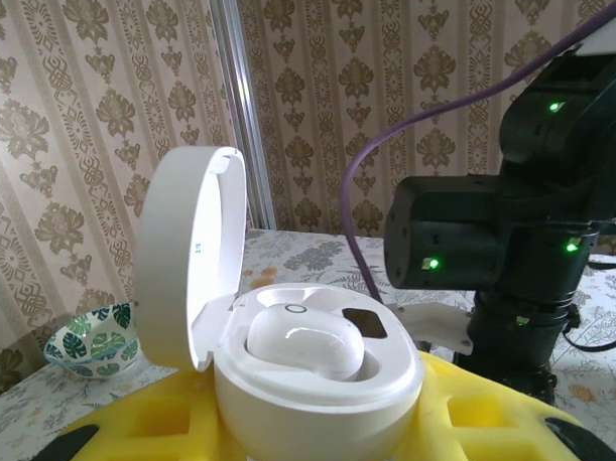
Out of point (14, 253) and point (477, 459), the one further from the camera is point (14, 253).
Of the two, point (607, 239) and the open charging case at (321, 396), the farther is point (607, 239).
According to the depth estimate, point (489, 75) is 62cm from the camera.
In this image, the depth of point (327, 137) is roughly 79cm.
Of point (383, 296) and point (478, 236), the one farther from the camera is point (383, 296).
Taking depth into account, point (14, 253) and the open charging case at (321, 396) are 57cm apart.
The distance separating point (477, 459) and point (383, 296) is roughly 52cm.
